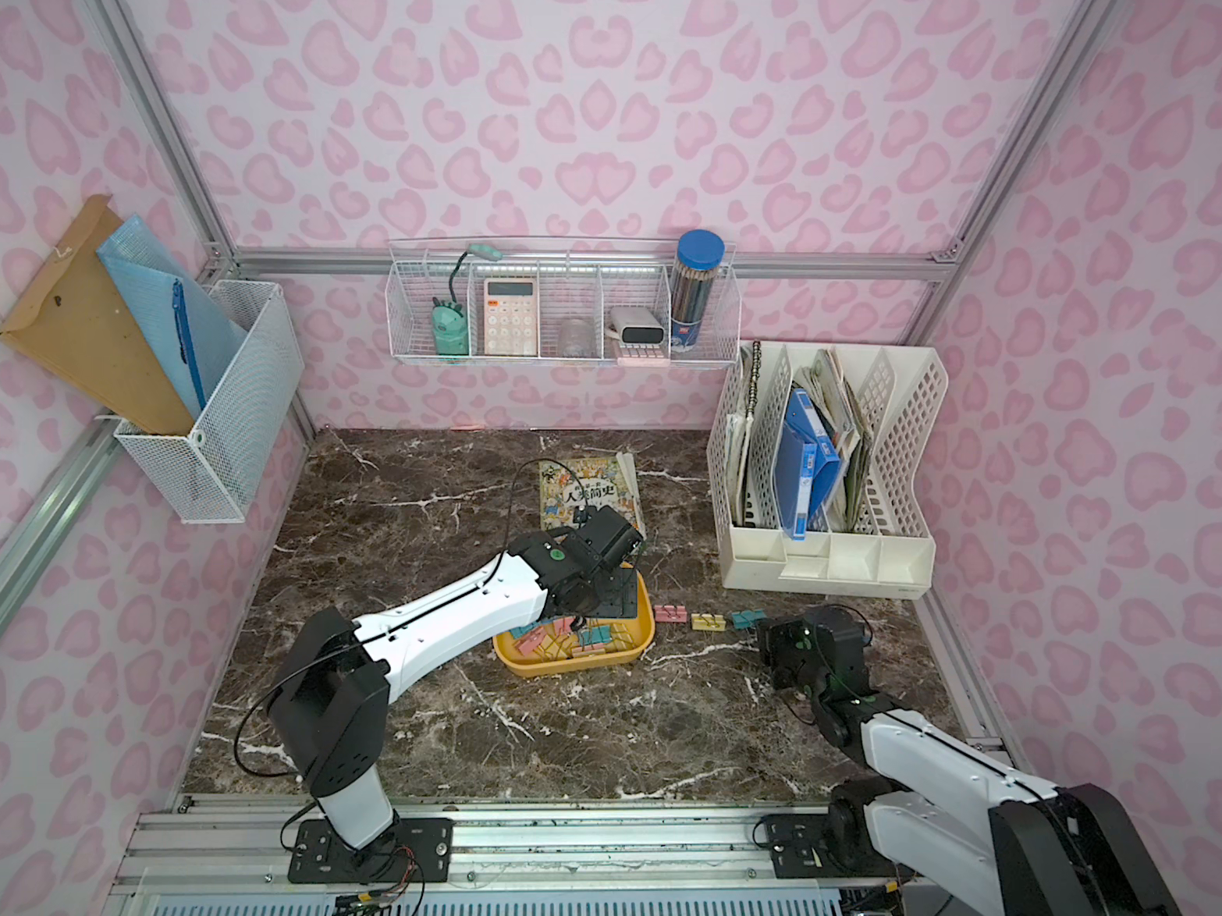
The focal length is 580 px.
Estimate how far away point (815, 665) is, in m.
0.710
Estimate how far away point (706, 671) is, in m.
0.900
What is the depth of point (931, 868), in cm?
55.5
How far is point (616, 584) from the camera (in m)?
0.751
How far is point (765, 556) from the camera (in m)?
1.012
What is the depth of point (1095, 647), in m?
0.757
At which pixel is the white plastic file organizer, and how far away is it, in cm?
(816, 452), 87.2 cm
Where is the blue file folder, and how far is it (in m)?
(806, 467), 0.883 m
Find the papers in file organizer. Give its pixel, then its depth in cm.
(823, 384), 96.8 cm
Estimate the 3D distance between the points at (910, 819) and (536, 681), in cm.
49.5
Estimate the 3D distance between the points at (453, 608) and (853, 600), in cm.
74.5
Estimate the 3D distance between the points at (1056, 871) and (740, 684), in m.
0.480
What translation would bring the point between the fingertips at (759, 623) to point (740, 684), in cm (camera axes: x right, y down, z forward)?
-3.6, 8.8, -2.1
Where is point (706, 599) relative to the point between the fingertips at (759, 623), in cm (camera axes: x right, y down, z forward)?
-6.3, -2.1, 7.5
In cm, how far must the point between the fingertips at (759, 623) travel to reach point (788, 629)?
10.6
